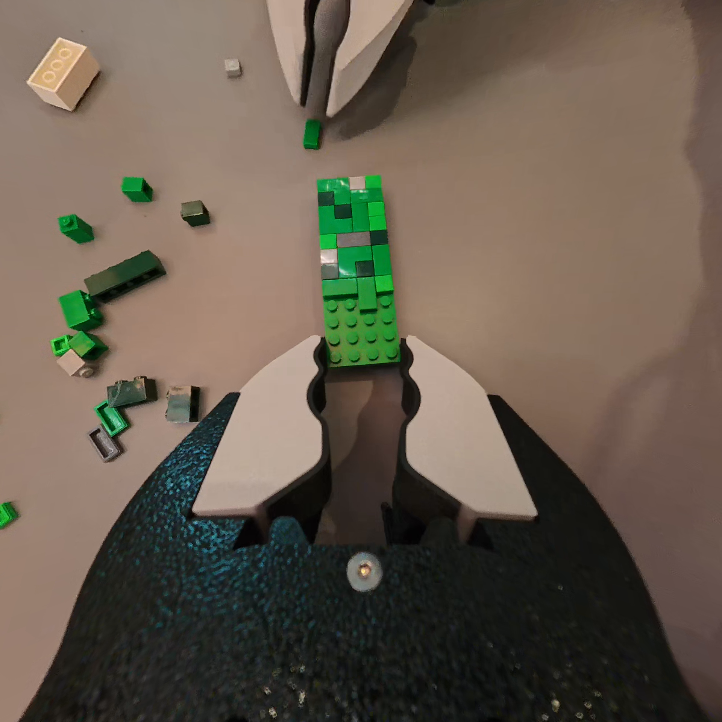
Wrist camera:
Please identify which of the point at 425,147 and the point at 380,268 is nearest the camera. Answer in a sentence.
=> Pretty sure it's the point at 380,268.
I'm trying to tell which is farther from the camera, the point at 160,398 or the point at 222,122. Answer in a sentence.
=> The point at 222,122 sits farther back.
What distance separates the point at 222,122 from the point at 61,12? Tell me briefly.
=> Roughly 4.8 inches.
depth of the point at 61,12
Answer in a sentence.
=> That's 7.0 inches.
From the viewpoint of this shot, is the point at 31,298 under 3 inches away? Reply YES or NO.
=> NO.
